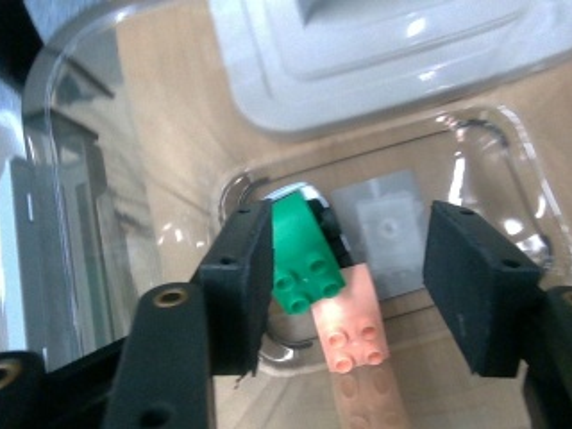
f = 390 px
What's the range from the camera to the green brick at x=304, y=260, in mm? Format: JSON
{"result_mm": 179}
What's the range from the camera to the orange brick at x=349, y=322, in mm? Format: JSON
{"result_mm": 190}
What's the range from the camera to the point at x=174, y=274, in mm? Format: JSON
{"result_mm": 242}
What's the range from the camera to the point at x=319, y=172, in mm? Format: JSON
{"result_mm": 242}
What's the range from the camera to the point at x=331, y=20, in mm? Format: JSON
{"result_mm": 259}
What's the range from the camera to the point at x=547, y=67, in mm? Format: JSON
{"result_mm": 237}
